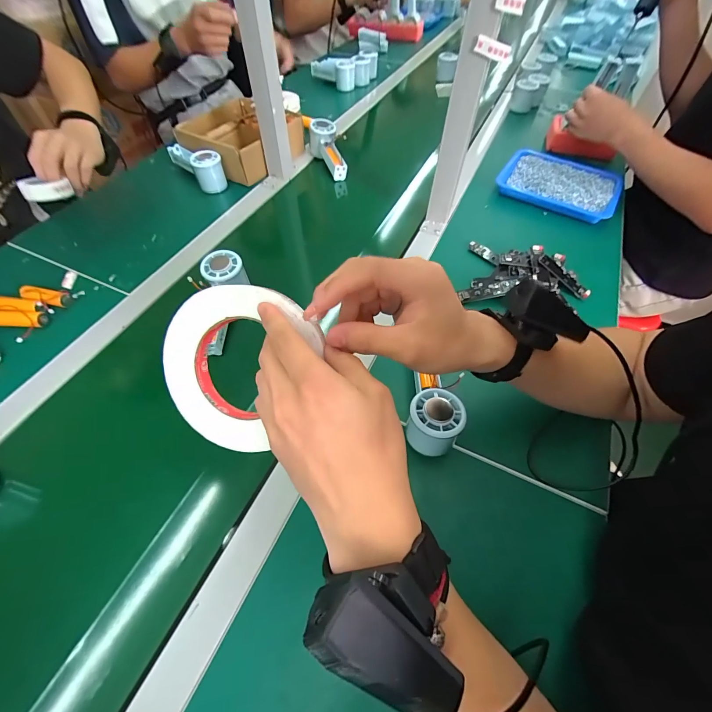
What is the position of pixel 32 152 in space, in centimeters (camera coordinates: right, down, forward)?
(-46.2, -28.9, 47.1)

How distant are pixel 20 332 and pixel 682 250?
1161mm

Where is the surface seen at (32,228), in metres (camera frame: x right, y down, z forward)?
(-0.583, -0.230, 0.596)

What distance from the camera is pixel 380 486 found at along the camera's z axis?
7.22 inches

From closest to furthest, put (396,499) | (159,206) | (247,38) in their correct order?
(396,499) < (247,38) < (159,206)

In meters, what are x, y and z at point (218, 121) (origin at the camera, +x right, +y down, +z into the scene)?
(-0.297, -0.508, 0.716)

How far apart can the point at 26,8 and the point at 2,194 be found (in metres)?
0.769

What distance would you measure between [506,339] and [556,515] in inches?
8.62

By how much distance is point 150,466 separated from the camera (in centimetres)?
105.5

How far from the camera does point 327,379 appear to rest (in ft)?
0.624

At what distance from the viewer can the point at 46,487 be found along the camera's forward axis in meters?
0.861

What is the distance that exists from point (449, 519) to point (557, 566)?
0.107 metres

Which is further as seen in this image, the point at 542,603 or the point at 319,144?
the point at 319,144

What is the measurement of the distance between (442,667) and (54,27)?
5.152 ft

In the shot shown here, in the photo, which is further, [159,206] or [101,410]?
[101,410]

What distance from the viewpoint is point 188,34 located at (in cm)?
66.1

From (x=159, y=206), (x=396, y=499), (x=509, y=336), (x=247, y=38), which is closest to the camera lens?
(x=396, y=499)

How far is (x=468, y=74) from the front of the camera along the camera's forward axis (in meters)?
0.439

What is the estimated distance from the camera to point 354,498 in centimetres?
18.2

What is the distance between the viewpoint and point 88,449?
91.5 cm

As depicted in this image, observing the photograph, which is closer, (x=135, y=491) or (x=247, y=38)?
(x=247, y=38)

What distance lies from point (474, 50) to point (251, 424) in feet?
1.689

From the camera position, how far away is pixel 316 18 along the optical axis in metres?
1.261
